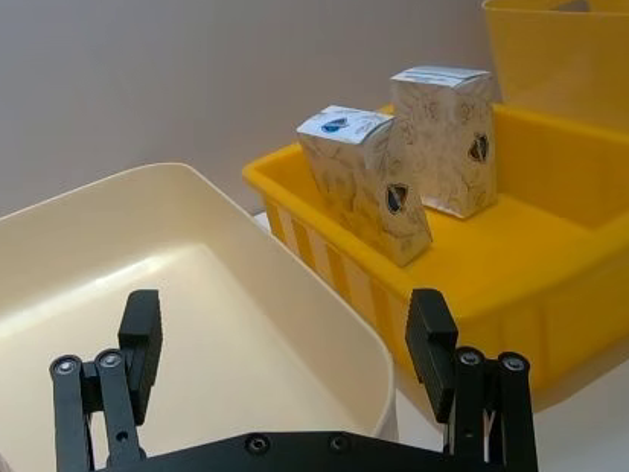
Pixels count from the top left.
(1) In terms of depth, which comes first from the camera: the surface at [44, 305] or the surface at [600, 392]?
Solution: the surface at [600, 392]
(2) Which is farther out, the surface at [434, 220] or the surface at [381, 343]?
Solution: the surface at [434, 220]
(3) How much distance separates the camera from the surface at [387, 335]?
Solution: 325 mm
